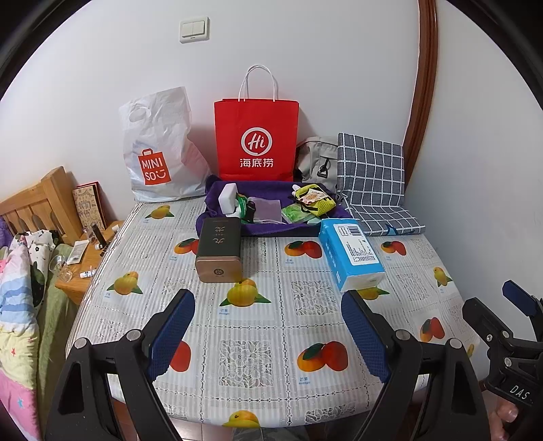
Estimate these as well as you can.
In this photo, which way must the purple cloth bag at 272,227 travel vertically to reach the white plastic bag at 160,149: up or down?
up
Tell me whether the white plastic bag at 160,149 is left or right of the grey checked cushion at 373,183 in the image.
left
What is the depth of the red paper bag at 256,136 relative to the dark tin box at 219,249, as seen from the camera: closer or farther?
farther
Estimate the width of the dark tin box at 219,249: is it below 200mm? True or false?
True.
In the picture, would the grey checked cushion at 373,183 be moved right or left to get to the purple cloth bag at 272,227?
left
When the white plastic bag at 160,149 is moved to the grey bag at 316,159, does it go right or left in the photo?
right
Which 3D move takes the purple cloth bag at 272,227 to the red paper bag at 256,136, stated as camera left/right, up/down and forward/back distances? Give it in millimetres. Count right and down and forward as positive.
[-39, -254, +72]
